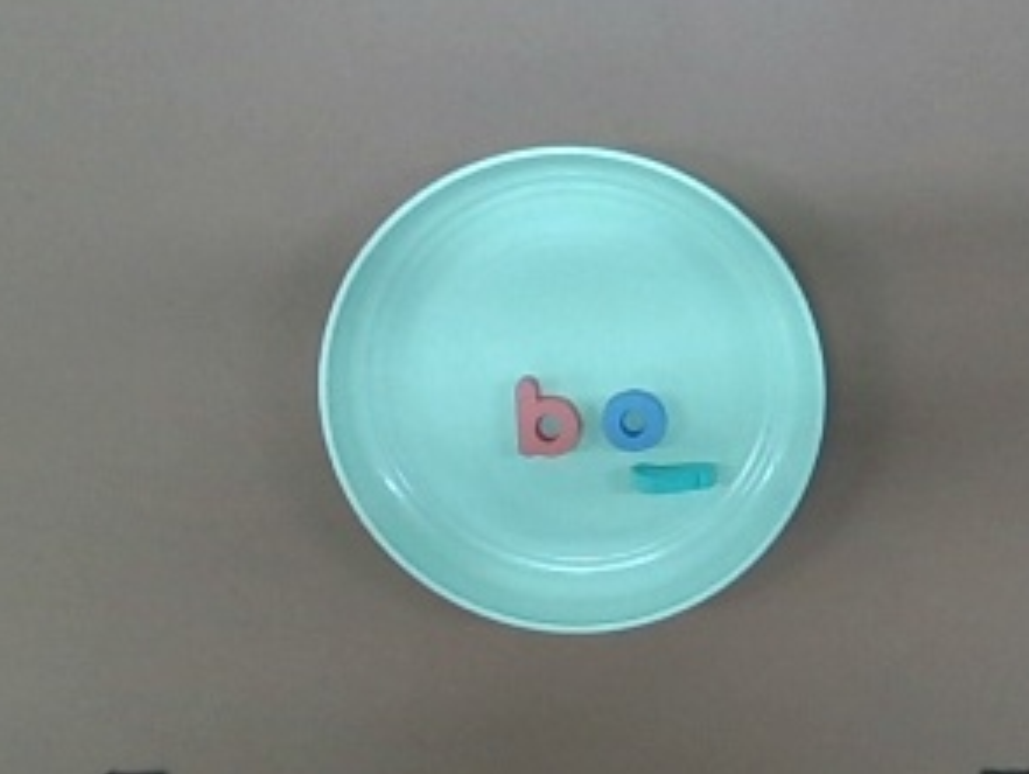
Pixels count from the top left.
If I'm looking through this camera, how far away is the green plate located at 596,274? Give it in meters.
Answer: 0.542 meters
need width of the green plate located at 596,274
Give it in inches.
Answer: 7.8 inches
